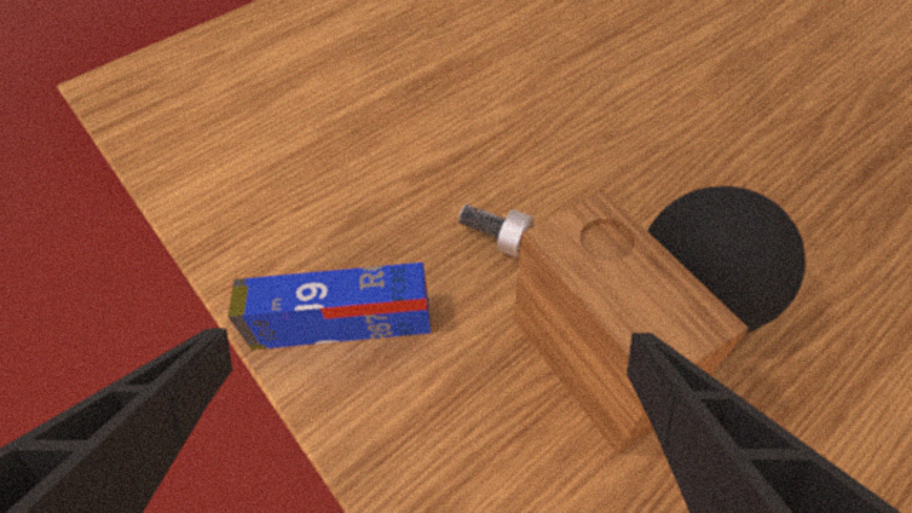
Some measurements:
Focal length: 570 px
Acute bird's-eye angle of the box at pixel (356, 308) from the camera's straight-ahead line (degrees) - 88 degrees
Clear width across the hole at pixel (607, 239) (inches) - 0.8 in
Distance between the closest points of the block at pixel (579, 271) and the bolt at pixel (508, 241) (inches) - 1.0 in
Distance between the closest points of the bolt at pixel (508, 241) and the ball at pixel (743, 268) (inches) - 2.2 in
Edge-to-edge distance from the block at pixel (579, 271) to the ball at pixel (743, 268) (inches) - 0.3 in
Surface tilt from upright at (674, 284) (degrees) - 90 degrees
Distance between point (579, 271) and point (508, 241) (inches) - 3.1 in
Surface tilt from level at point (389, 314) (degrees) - 90 degrees
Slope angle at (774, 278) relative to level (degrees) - 50 degrees
